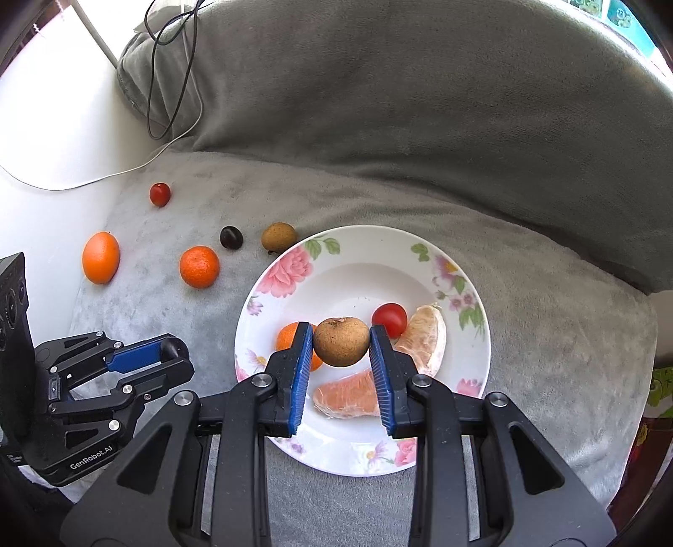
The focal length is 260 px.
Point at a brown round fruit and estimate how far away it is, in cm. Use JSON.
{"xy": [342, 342], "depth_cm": 11.1}
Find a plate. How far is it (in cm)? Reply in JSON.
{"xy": [393, 450], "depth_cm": 13.7}
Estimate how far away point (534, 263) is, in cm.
18.1
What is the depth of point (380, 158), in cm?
24.0
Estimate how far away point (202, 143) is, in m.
0.318
